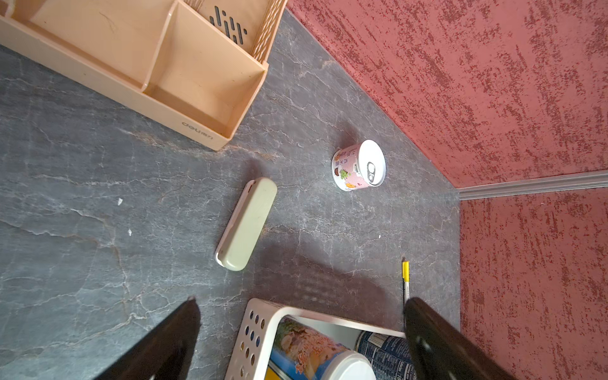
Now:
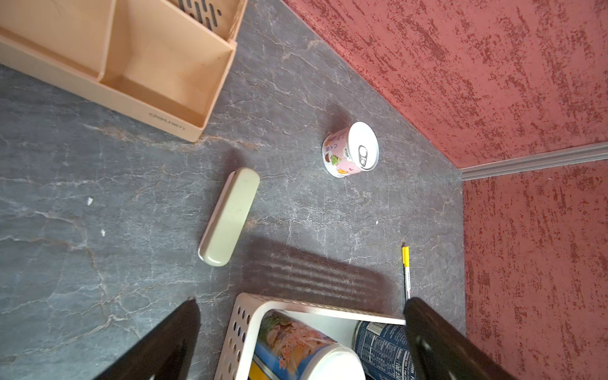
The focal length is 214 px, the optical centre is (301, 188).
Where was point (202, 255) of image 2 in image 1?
[221, 259]
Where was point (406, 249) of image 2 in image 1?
[406, 264]
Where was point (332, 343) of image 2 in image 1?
[345, 350]
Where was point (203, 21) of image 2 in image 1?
[231, 38]
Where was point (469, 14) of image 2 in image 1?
[472, 47]
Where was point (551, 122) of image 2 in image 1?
[545, 150]
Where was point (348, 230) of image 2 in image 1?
[352, 242]
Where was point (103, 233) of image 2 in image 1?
[129, 232]
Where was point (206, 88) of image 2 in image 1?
[232, 101]
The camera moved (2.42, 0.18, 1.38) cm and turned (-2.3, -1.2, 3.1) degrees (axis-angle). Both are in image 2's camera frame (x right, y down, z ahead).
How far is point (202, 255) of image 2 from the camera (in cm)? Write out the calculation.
In image 1: (221, 259)
Lens distortion: small
With the camera's turn undone = (221, 259) rotated by (2.3, 1.2, -3.1) degrees = (231, 253)
Shift in x = 231 − 202 = 29 px
Pixels from centre = 231 − 301 = -70 px
Depth = (focal length × move right − pixels from centre × move ahead) / shift = (214 × 2.42 − (-70) × 1.38) / 29 = (517.88 − (-96.6)) / 29 = 614.48 / 29 = 21.2 cm
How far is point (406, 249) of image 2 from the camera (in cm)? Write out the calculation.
In image 1: (406, 264)
Lens distortion: small
With the camera's turn undone = (406, 264) rotated by (2.3, 1.2, -3.1) degrees = (414, 249)
Shift in x = 414 − 406 = 8 px, too small to triangulate
Estimated depth ≈ 47.4 cm
